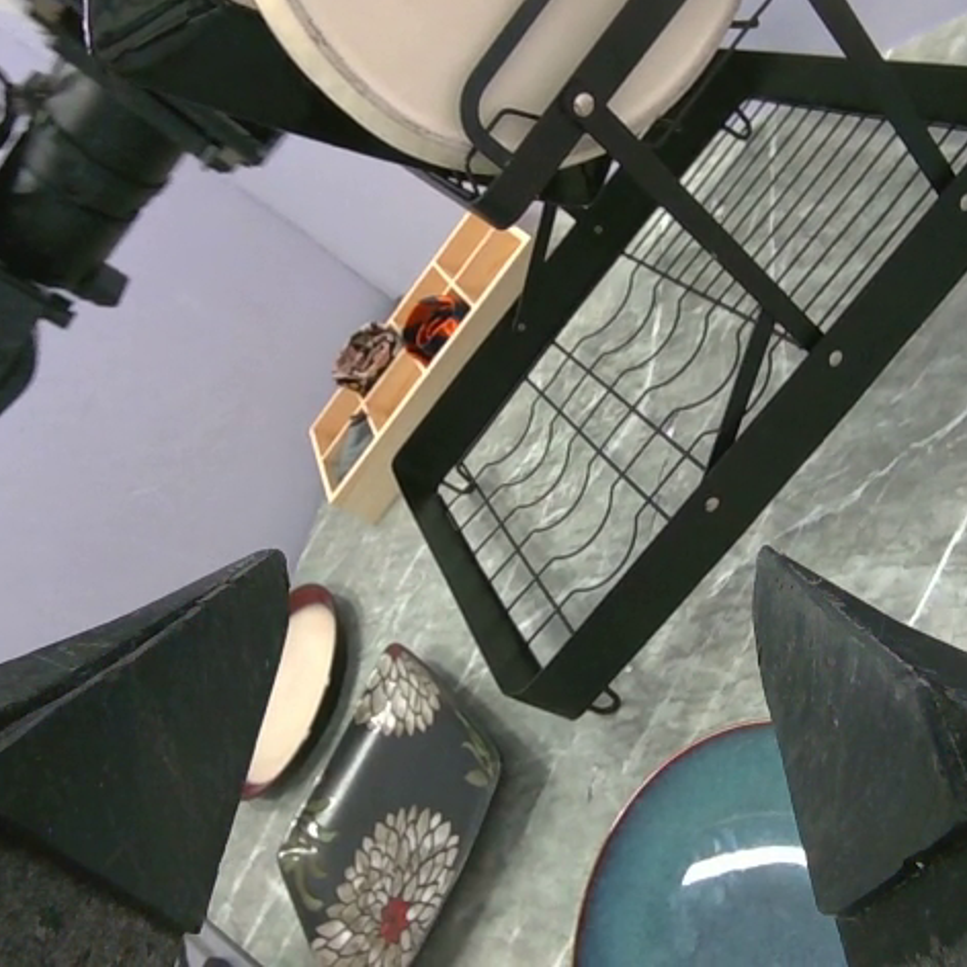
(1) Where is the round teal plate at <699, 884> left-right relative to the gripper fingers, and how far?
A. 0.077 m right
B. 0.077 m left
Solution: A
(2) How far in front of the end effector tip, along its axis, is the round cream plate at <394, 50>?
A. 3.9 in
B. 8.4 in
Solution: B
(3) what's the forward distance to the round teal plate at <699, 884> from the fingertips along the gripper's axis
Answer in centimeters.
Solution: 1.0 cm
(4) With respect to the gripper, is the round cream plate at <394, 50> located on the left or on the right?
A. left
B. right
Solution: A
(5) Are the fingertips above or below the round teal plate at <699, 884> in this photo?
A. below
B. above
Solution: B
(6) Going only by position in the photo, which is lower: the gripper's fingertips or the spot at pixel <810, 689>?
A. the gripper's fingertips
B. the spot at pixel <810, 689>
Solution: B
